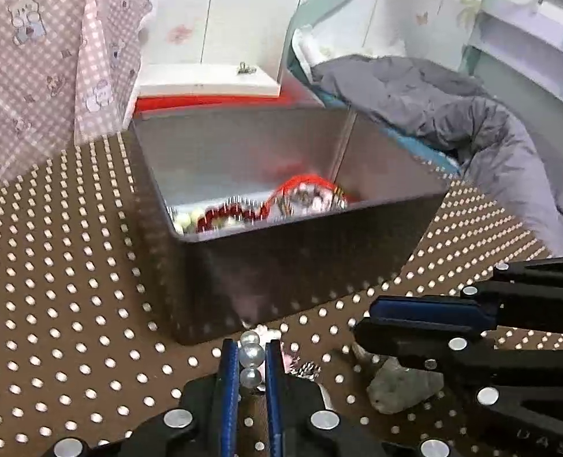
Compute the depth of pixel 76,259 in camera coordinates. 6.7 in
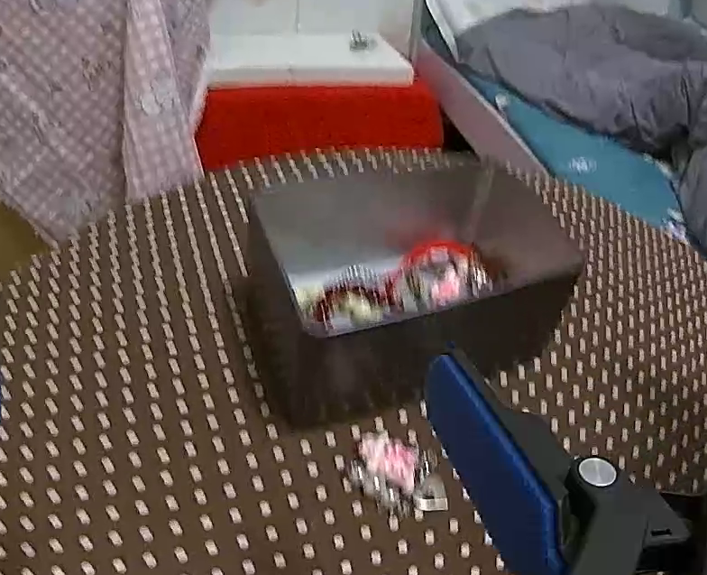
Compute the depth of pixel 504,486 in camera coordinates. 3.4 in
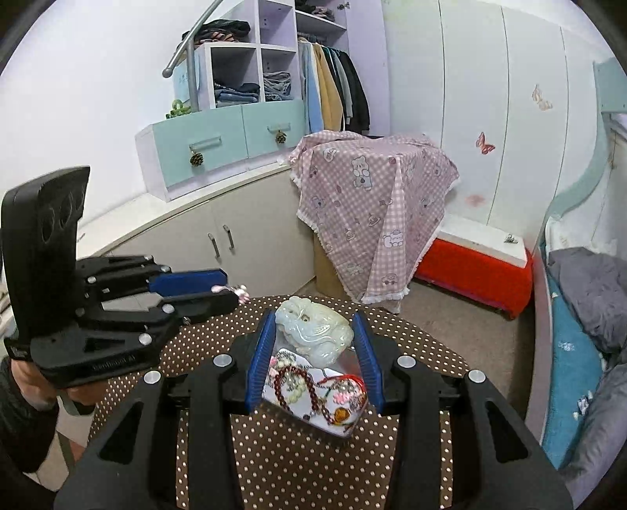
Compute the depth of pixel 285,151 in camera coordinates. 41.8 in
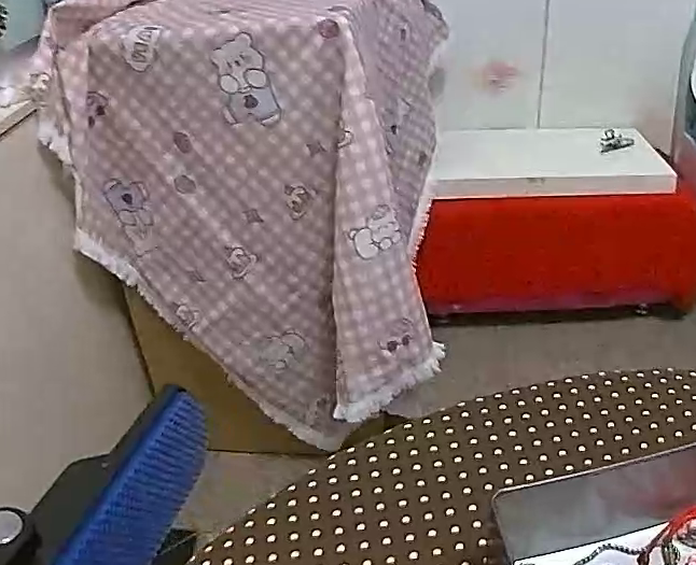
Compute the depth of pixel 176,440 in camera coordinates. 4.3 in
